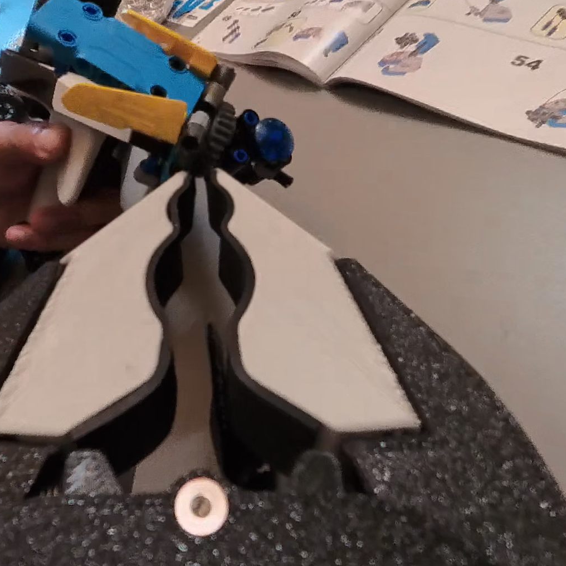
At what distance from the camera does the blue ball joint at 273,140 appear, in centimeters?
about 15.0 cm

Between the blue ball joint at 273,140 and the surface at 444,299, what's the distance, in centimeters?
about 9.8 cm

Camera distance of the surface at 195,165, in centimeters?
about 14.2 cm

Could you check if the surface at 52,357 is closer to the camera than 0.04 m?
no

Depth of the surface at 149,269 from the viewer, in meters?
about 0.090 m

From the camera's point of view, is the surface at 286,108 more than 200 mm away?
yes

